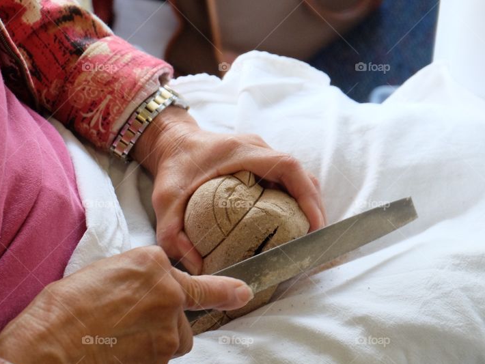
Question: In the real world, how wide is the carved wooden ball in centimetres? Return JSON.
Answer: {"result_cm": 7.7}

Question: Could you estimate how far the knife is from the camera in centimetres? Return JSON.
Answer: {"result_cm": 59.5}

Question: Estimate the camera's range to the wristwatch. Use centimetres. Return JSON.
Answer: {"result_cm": 65.8}

